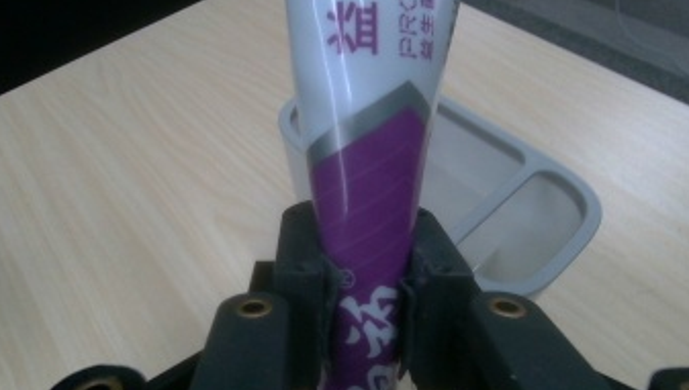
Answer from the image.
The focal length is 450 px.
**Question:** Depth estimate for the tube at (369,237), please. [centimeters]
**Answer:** 8.1cm.

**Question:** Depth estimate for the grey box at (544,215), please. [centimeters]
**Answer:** 21.4cm.

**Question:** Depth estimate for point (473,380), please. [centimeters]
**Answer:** 7.3cm.

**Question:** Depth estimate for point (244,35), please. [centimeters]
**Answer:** 47.4cm.

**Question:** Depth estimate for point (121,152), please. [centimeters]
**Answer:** 37.4cm.

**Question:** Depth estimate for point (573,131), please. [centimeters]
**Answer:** 38.0cm.

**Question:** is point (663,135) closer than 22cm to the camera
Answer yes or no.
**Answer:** No.

